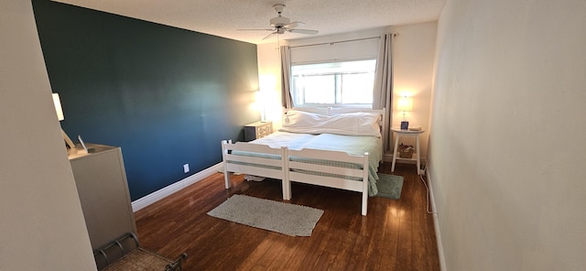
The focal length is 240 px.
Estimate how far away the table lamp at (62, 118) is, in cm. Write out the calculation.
Edges: (53, 93), (71, 149)
Actual span: about 40.9 cm
Span in the image = sqrt((71 - 53)^2 + (149 - 93)^2) = 59 px
Distance = focal length * actual span / span in the image = 240 * 40.9 / 59 = 166.4 cm
